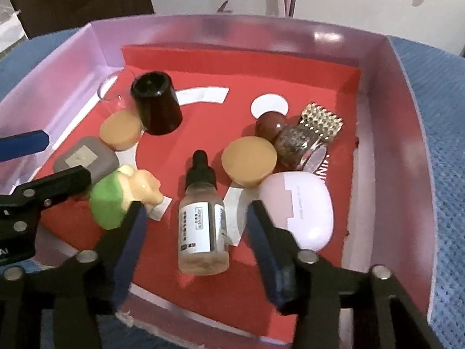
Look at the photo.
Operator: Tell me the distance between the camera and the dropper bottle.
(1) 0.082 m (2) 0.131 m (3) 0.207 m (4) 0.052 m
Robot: 2
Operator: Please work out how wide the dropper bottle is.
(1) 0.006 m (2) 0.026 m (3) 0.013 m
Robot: 2
